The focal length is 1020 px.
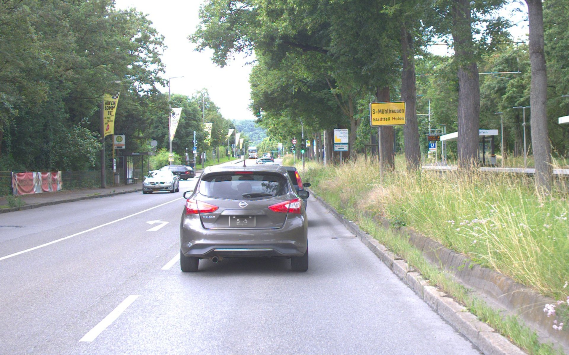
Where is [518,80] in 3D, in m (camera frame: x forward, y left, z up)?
(78.68, -18.25, 7.25)

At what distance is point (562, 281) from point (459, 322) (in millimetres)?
1700

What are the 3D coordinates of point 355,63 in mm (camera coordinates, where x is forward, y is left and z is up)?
(37061, -2673, 4007)

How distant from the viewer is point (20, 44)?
123ft

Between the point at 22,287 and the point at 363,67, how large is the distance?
2608 cm

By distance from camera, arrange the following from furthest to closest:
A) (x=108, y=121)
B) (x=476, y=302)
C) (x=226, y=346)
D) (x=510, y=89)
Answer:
(x=510, y=89)
(x=108, y=121)
(x=476, y=302)
(x=226, y=346)

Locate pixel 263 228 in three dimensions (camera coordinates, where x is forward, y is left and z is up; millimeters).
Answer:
(13201, 246, -707)

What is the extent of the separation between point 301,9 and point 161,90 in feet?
156

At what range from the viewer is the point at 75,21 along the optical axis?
152ft

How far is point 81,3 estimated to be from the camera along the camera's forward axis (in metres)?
56.4

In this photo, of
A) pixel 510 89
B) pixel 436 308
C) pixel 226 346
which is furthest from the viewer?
pixel 510 89

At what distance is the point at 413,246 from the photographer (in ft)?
45.7

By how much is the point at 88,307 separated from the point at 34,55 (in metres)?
29.2

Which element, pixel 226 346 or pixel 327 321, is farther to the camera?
pixel 327 321

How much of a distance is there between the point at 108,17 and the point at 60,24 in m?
10.0

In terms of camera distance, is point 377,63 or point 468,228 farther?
point 377,63

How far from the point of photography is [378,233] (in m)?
18.9

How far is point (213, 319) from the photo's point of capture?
9.79 metres

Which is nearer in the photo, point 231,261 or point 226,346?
point 226,346

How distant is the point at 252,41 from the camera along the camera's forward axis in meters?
38.2

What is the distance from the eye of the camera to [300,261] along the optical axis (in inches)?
538

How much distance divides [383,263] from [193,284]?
385cm

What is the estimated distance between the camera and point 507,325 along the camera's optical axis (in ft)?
26.7
